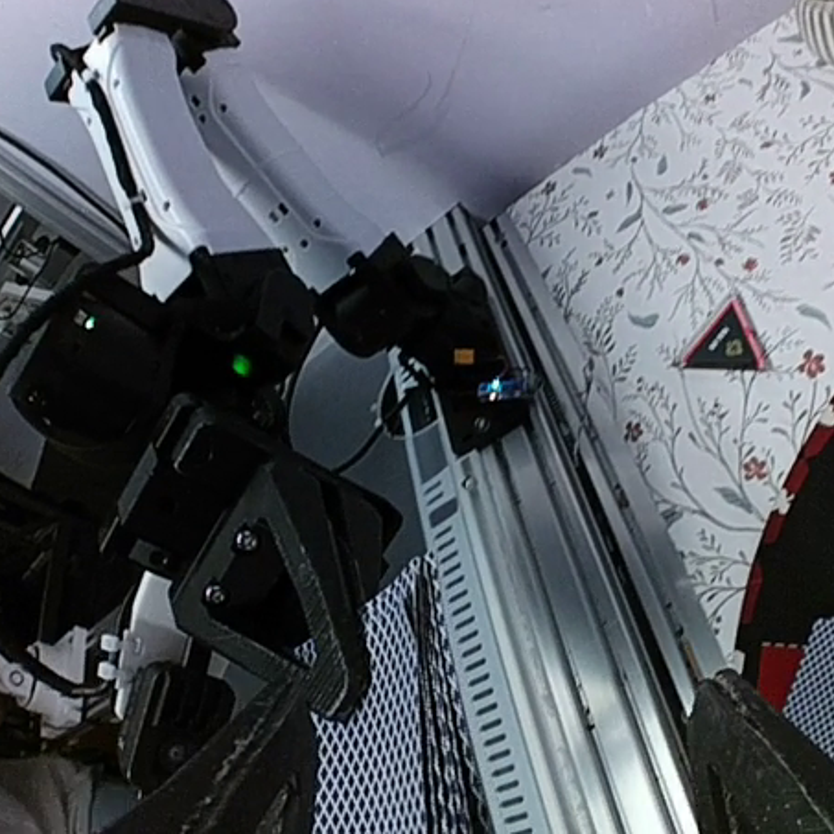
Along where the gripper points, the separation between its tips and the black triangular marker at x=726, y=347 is 31.0 cm.
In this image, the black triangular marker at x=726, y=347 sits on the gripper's right.
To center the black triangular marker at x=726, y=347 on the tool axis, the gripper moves 15.4 cm right and 5.8 cm down.
